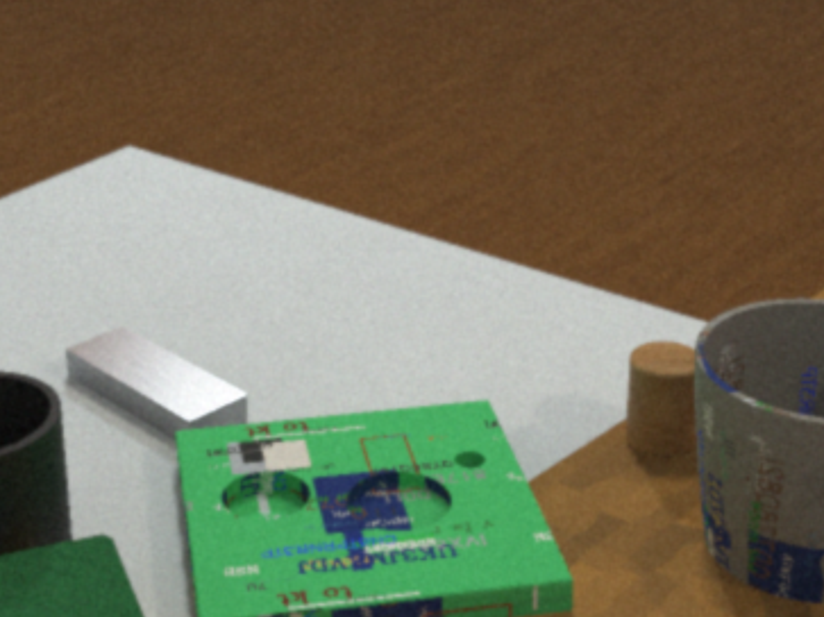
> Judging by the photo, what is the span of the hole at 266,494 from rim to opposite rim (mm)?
~27mm
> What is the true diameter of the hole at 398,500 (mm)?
~32mm
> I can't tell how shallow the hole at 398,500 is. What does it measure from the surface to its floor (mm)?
~5mm
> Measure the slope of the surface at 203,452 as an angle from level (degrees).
~0 deg
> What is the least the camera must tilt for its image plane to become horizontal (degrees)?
~63 deg
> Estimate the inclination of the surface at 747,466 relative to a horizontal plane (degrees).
~85 deg
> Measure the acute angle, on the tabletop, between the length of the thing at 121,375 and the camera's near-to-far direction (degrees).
~45 deg
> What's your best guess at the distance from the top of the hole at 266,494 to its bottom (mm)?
~8mm
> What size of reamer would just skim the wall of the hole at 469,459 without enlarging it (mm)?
~10mm
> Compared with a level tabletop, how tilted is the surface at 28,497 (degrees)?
~89 deg
